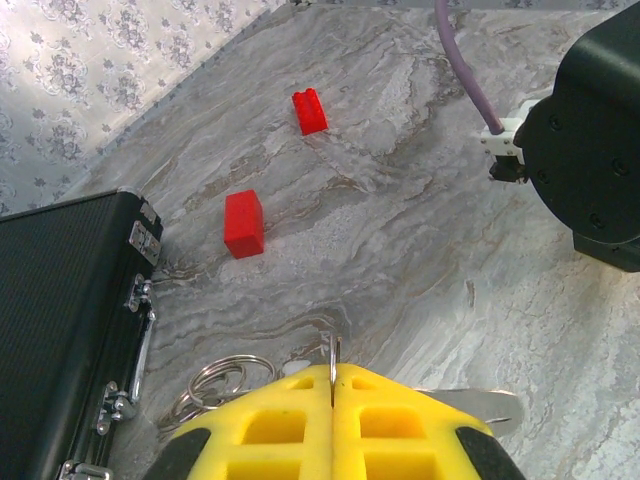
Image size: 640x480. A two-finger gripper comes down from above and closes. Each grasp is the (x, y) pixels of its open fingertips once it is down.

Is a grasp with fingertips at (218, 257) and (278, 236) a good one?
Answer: Yes

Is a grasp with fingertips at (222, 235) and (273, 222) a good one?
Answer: Yes

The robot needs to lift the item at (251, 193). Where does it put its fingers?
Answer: [[226, 265], [264, 196]]

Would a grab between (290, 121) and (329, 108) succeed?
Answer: Yes

